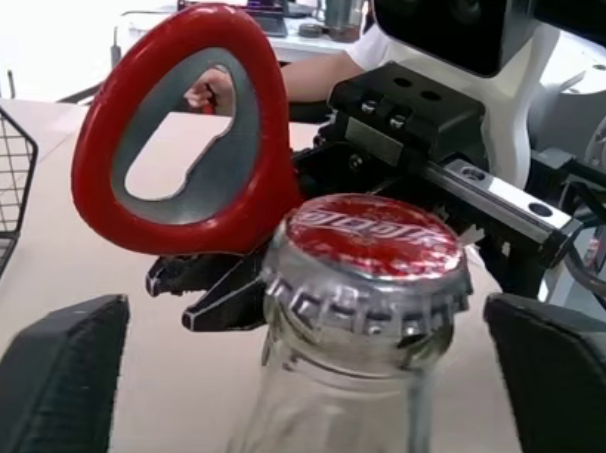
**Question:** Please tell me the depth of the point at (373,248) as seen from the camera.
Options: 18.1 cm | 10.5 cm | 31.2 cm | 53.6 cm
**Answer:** 10.5 cm

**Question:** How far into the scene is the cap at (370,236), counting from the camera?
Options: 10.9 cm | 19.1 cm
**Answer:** 10.9 cm

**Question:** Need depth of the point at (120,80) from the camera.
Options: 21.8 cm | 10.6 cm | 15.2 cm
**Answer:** 10.6 cm

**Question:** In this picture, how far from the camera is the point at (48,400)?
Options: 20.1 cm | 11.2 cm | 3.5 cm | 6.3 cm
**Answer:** 6.3 cm

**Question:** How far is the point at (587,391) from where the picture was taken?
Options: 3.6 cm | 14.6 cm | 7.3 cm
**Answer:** 7.3 cm

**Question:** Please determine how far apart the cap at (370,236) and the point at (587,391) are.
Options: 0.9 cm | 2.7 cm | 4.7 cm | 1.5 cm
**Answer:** 4.7 cm

